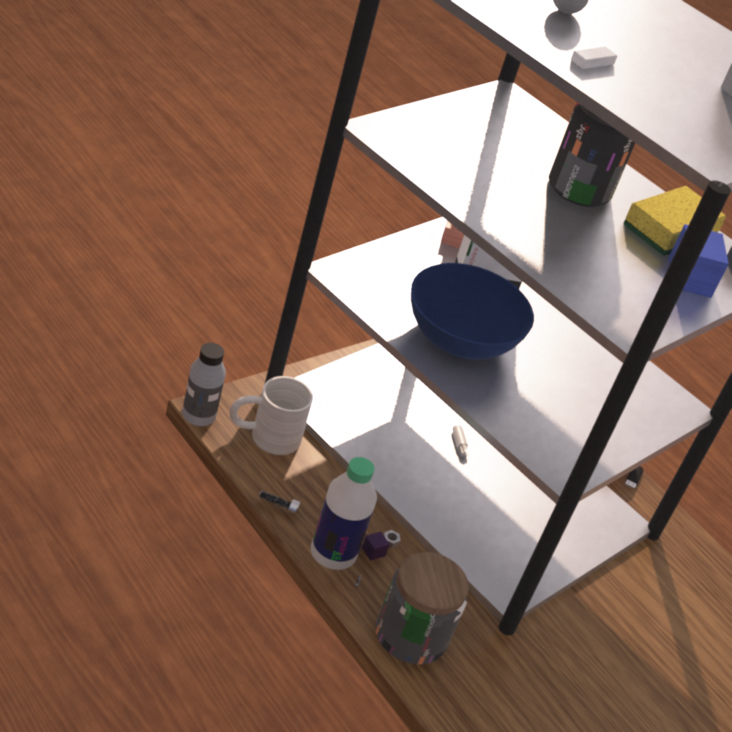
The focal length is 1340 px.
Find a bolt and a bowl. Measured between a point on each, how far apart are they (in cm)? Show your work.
Bolt: at (282, 502), depth ≈ 165.4 cm
Bowl: at (470, 310), depth ≈ 166.9 cm
Gap in the image plane ≈ 33.3 cm
Depth gap = 166.9 − 165.4 = 1.5 cm
Total distance = √(gap in the image plane² + depth gap²) = √(33.3² + 1.5²) = 33.3 cm
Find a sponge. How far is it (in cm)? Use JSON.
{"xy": [665, 217], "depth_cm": 149.3}
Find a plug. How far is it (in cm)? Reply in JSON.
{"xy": [460, 441], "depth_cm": 179.7}
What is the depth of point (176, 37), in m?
4.04
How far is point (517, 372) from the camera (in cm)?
161.5
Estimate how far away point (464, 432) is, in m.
1.83
